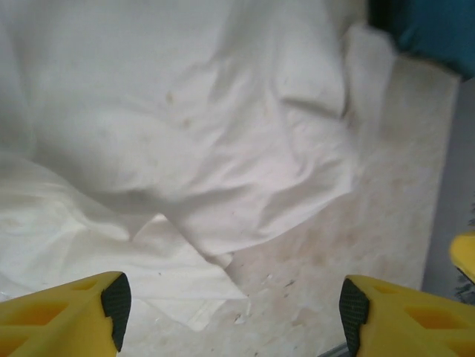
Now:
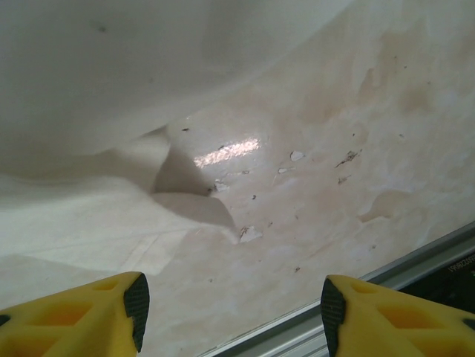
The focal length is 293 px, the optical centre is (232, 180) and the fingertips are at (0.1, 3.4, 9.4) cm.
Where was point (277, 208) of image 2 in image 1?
[256, 305]
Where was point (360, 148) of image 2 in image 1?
[295, 279]
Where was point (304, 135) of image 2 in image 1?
[275, 267]
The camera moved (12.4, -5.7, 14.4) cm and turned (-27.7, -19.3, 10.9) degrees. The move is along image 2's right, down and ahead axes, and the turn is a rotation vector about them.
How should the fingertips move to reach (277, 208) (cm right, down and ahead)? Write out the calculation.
Same point in image 1: (256, 305)
Lens distortion: small
Corrected for the turn = (256, 305) rotated by (27.7, 19.3, -10.9) degrees = (368, 144)
Parallax in x = 368 - 277 = 91 px
Pixels from centre = 368 - 232 = 136 px
Depth = (focal length · move right - pixels from centre · move ahead) / parallax = (293 · 12.4 - 136 · 14.4) / 91 = (3633.2 - 1958.4) / 91 = 1674.8 / 91 = 18.4 cm
Right of the camera = (x - centre x) · depth / focal length = (277 - 232) · 18.4 / 293 = 2.8 cm
Down from the camera = (y - centre y) · depth / focal length = (208 - 180) · 18.4 / 293 = 1.8 cm
Offset = (right, down, depth) - fingertips = (2.8, 1.8, 18.4) - (0.1, 3.4, 9.4) = (2.7, -1.6, 9.0) cm
Would the fingertips close on that exact spot? no
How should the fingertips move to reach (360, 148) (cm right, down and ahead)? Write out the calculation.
Same point in image 1: (295, 279)
Lens distortion: small
Corrected for the turn = (295, 279) rotated by (27.7, 19.3, -10.9) degrees = (414, 111)
Parallax in x = 414 - 360 = 54 px
Pixels from centre = 414 - 232 = 182 px
Depth = (focal length · move right - pixels from centre · move ahead) / parallax = (293 · 12.4 - 182 · 14.4) / 54 = (3633.2 - 2620.8) / 54 = 1012.4 / 54 = 18.7 cm
Right of the camera = (x - centre x) · depth / focal length = (360 - 232) · 18.7 / 293 = 8.2 cm
Down from the camera = (y - centre y) · depth / focal length = (148 - 180) · 18.7 / 293 = -2.0 cm
Offset = (right, down, depth) - fingertips = (8.2, -2.0, 18.7) - (0.1, 3.4, 9.4) = (8.1, -5.4, 9.3) cm
Would the fingertips close on that exact spot? no
